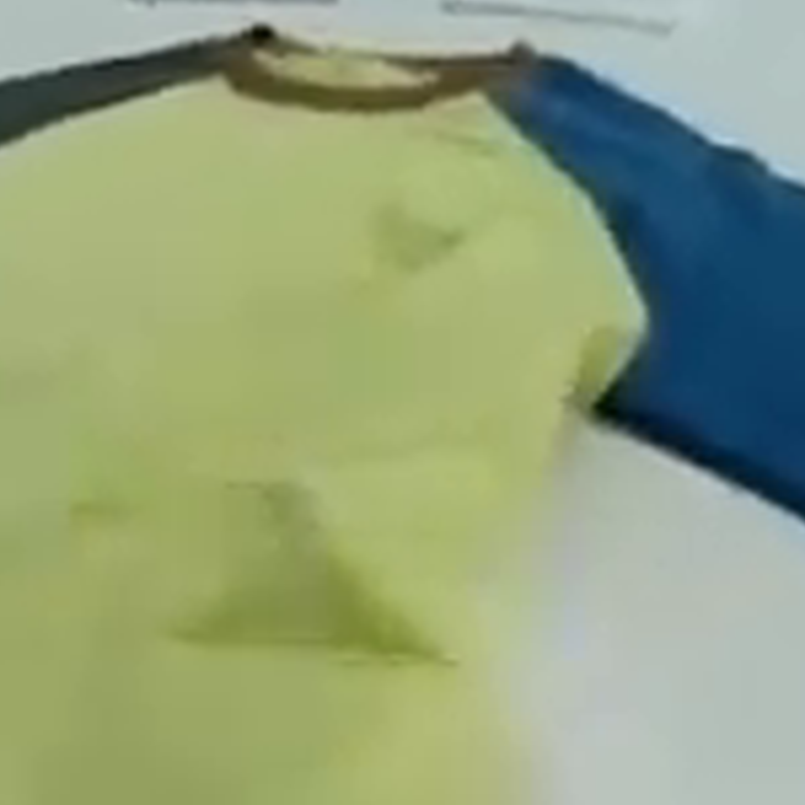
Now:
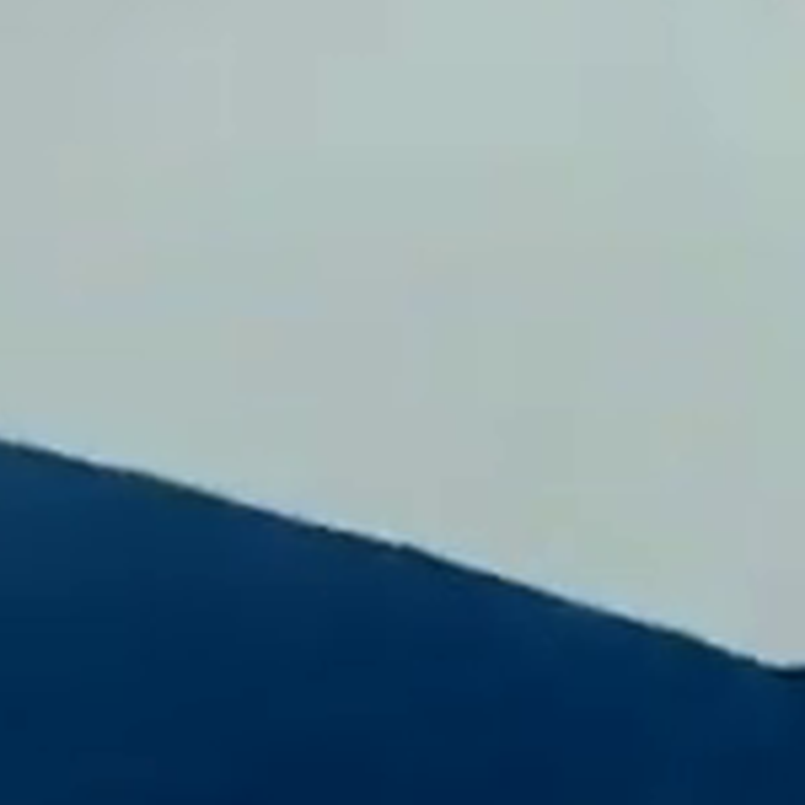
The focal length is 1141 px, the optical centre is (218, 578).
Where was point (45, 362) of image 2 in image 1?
out of view
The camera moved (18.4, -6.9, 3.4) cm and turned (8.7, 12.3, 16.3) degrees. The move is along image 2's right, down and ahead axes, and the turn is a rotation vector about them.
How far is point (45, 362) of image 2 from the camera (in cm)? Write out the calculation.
Match in image 1: out of view, so can't triangulate
Estimated depth ~ 35.3 cm
